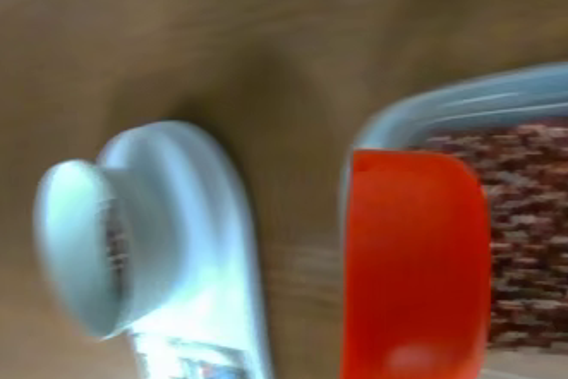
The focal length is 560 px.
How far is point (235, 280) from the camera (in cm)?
37.5
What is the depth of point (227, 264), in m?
0.375
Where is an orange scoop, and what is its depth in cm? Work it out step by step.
Location: (416, 210)
Opposite edges: (345, 294), (488, 303)
Span in the image = sqrt((488 - 345)**2 + (303 - 294)**2) = 143 px
Actual span ~ 2.6 cm
Distance from the camera = focal length * actual span / span in the image = 560 * 2.6 / 143 = 10.2 cm
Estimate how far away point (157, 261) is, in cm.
35.3
